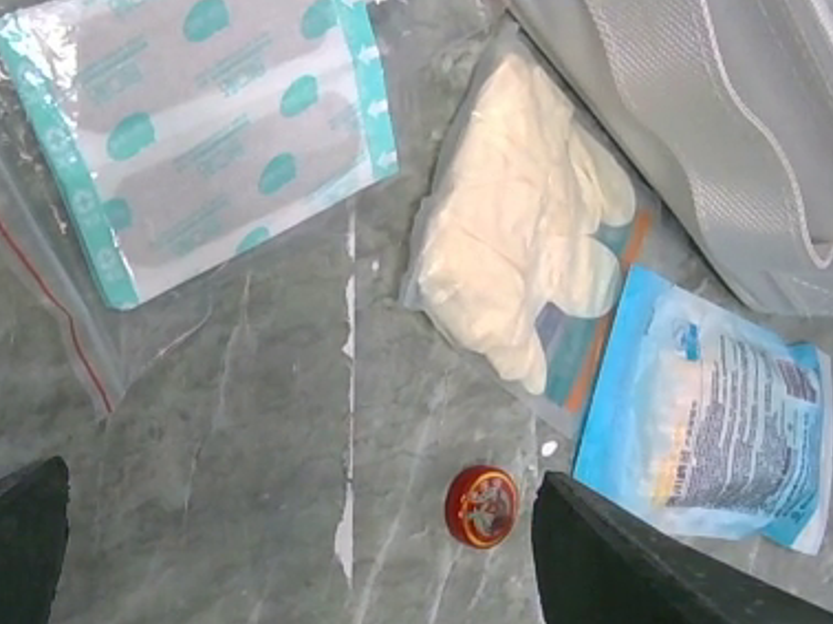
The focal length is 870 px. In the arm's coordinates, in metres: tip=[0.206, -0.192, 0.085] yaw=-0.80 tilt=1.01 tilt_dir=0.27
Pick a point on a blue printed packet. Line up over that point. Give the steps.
Blue printed packet: pixel (206, 100)
Going straight down, the gripper lands at: (124, 443)
Error right in the image: about 0.011 m
Error up in the image: about 0.080 m
Image right, in the arm's axes = (cos(yaw), sin(yaw)) = (cos(-0.80), sin(-0.80)) = (0.697, -0.717)
Image up, in the arm's axes = (-sin(yaw), cos(yaw)) = (0.717, 0.697)
Move = error right * image right + error up * image up = 0.011 * (0.697, -0.717) + 0.080 * (0.717, 0.697) = (0.065, 0.048) m
Target = tip + move = (0.206, -0.192) + (0.065, 0.048) = (0.271, -0.144) m
Length of the move = sqrt(0.065^2 + 0.048^2) = 0.081 m
Lined up before the move (within 0.02 m)? 0.081 >= 0.02, so no
